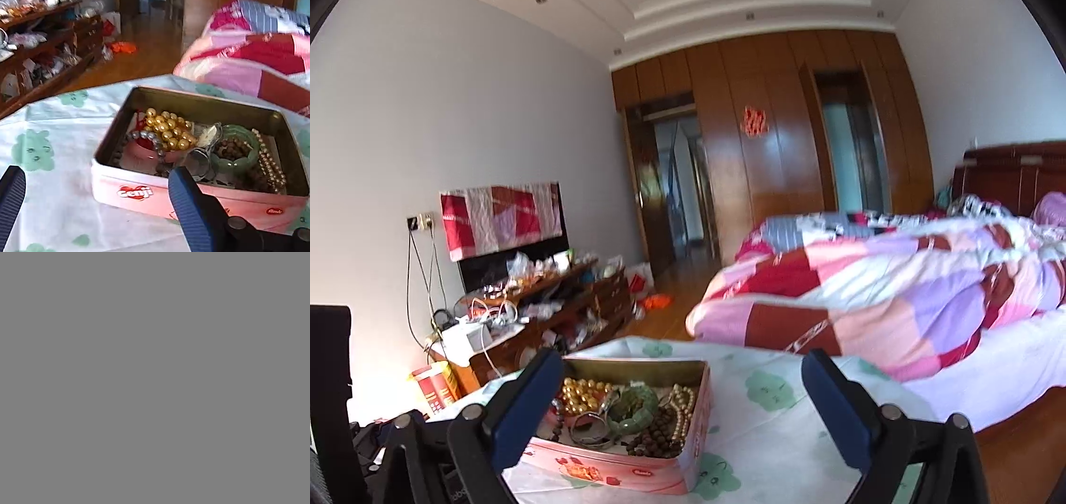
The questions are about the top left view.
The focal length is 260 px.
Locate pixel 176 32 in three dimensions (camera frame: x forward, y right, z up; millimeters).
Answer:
(3199, 321, 1199)

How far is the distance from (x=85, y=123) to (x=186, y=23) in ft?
9.947

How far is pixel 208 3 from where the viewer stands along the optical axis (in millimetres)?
2785

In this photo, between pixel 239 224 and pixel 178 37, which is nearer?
pixel 239 224

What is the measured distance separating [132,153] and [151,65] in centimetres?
195.0

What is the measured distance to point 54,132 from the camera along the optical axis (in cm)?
28.6

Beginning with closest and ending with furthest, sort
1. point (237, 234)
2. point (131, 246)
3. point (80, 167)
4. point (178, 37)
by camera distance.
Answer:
point (237, 234), point (131, 246), point (80, 167), point (178, 37)

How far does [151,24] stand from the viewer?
3388 mm

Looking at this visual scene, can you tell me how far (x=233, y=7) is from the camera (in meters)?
1.428

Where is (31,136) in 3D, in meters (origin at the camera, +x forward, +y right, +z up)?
(0.272, -0.140, -0.014)

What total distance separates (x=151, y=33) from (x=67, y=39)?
163.6cm

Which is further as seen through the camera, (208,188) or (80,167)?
(80,167)

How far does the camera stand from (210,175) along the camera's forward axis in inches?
10.17

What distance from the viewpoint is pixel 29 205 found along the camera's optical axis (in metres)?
0.205

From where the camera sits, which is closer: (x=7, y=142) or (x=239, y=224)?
(x=239, y=224)

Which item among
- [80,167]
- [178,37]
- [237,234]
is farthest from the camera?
[178,37]

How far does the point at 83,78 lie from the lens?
69.77 inches

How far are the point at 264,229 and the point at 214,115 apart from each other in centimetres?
16.2

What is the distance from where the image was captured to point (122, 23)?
316.2 cm

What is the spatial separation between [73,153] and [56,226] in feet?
0.308

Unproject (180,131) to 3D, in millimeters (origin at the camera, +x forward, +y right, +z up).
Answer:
(278, 27, -6)

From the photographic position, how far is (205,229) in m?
0.078

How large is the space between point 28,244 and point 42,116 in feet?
0.570
